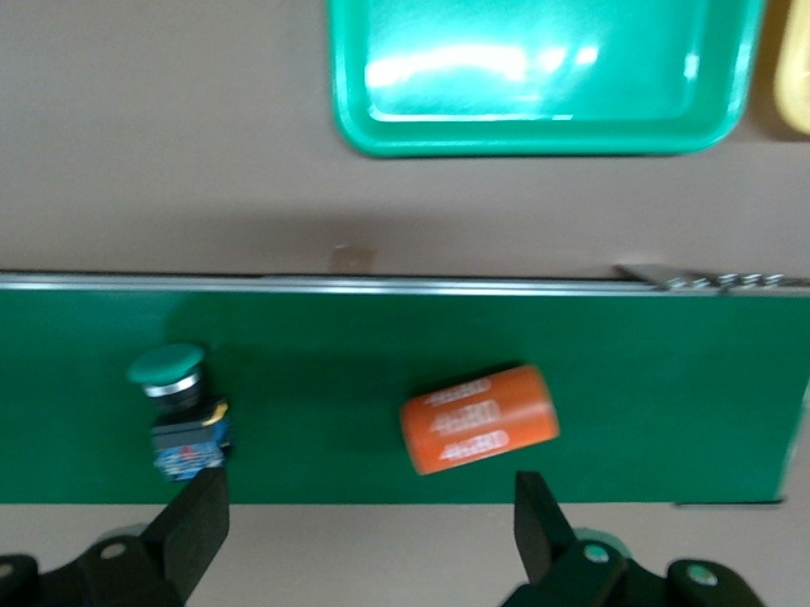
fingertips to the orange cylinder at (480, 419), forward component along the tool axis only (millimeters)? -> 114
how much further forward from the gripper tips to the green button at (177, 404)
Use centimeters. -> 12.2
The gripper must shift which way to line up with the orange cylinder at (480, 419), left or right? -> right
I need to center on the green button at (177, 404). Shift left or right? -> left
